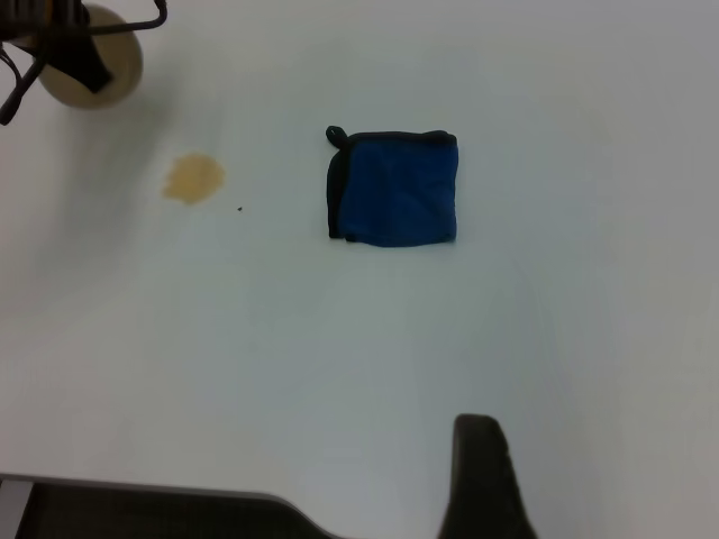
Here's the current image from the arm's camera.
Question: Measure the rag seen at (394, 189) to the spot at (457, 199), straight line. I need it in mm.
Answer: 55 mm.

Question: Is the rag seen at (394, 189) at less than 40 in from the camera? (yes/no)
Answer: Yes.

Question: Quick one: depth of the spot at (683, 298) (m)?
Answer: 0.526 m.

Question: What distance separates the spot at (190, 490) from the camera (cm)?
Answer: 46.7 cm.

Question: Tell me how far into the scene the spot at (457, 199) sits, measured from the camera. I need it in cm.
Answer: 58.4 cm.

